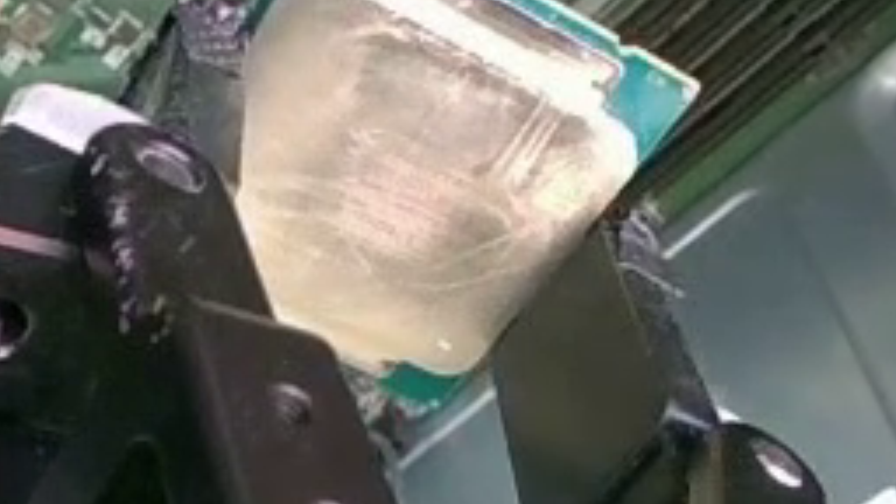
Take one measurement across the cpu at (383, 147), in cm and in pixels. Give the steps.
Actual size ≈ 4.0 cm
Edge pixels: (243, 69), (564, 249)
Apparent size = sqrt((564 - 243)^2 + (249 - 69)^2) = 368 px
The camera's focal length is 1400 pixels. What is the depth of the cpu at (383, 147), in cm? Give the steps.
Distance from the camera = focal length * actual size / apparent size = 1400 * 4.0 / 368 = 15.2 cm
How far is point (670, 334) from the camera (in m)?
0.137
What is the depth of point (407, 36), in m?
0.137
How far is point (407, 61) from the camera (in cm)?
13.9
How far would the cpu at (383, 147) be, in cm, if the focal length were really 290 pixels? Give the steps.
Distance from the camera = focal length * actual size / apparent size = 290 * 4.0 / 368 = 3.2 cm
